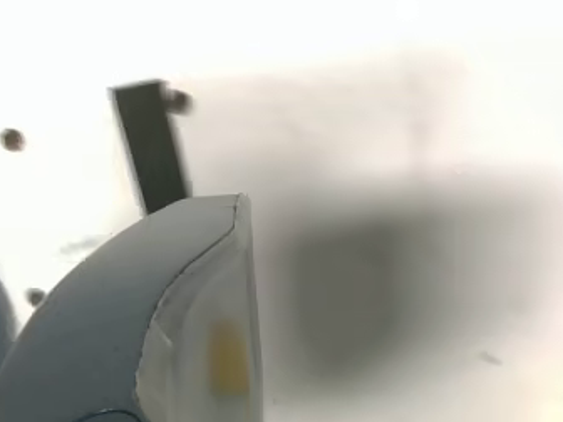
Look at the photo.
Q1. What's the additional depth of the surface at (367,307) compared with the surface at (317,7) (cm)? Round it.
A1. 4

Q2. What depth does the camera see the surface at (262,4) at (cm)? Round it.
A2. 24

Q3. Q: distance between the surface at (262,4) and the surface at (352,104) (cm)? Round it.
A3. 5

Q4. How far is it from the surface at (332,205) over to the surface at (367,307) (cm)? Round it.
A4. 5

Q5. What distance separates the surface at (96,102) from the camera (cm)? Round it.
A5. 24

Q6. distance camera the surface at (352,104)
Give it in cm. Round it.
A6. 26

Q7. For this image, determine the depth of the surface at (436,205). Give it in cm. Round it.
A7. 27

